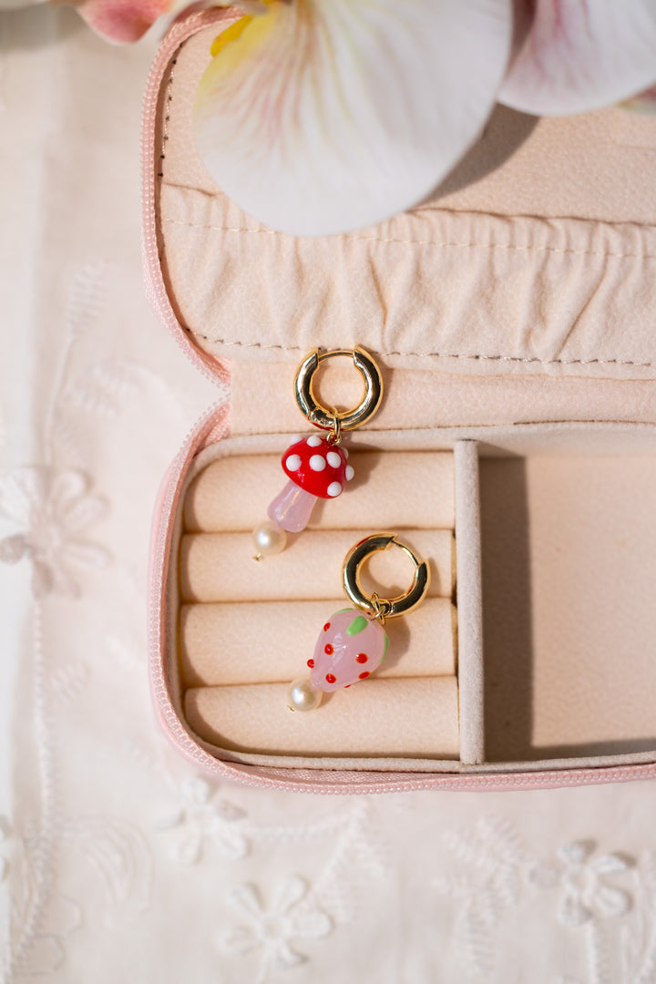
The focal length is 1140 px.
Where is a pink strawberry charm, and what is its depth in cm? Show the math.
Pixel: (356, 628)
Opposite edges: (307, 709), (405, 545)
Size in the image = sqrt((405 - 307)**2 + (709 - 545)**2) = 191 px
Physical size ~ 3.3 cm
Depth = focal length * physical size / size in the image = 1140 * 3.3 / 191 = 19.7 cm
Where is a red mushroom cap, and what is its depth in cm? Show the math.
Pixel: (318, 466)
Opposite edges: (287, 449), (345, 483)
Size in the image = sqrt((345 - 287)**2 + (483 - 449)**2) = 67 px
Physical size ~ 1.1 cm
Depth = focal length * physical size / size in the image = 1140 * 1.1 / 67 = 18.7 cm
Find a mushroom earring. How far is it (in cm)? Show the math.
Pixel: (316, 451)
Opposite edges: (261, 558), (361, 348)
Size in the image = sqrt((361 - 261)**2 + (558 - 348)**2) = 233 px
Physical size ~ 4.0 cm
Depth = focal length * physical size / size in the image = 1140 * 4.0 / 233 = 19.6 cm
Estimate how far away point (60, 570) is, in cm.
22.5
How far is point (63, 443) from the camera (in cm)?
22.6
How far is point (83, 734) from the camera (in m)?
0.22
